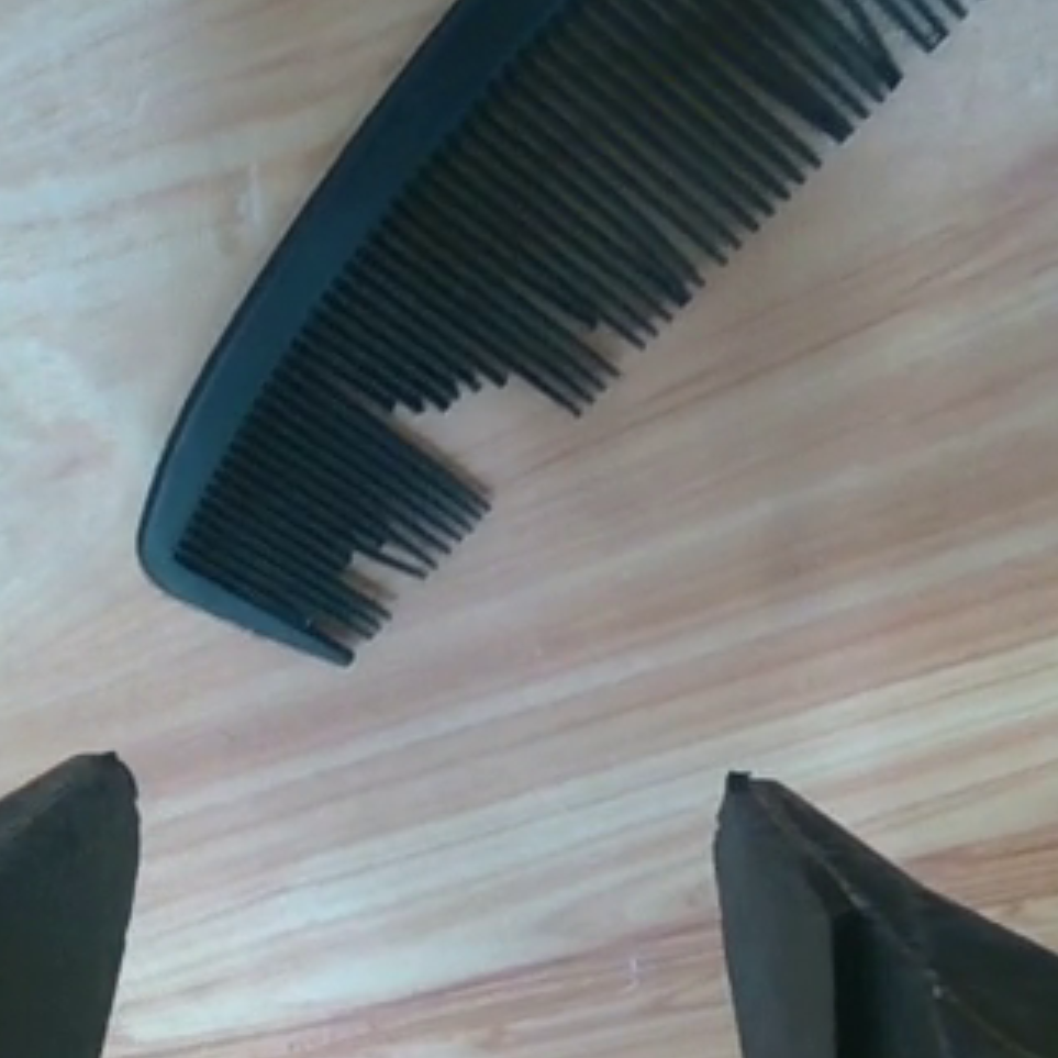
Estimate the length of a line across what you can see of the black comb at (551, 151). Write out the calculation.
Physical size ≈ 3.5 cm
Edge pixels: (432, 37), (693, 288)
Size in pixels = √((693 - 432)² + (288 - 37)²) = 362 px
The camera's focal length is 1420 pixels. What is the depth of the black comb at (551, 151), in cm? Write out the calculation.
Distance from the camera = focal length × physical size / size in pixels = 1420 × 3.5 / 362 = 13.7 cm
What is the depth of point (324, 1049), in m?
0.227
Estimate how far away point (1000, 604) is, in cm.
16.6
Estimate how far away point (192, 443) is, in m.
0.156
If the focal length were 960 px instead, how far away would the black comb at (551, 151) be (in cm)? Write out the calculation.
Distance from the camera = focal length × physical size / size in pixels = 960 × 3.5 / 362 = 9.3 cm
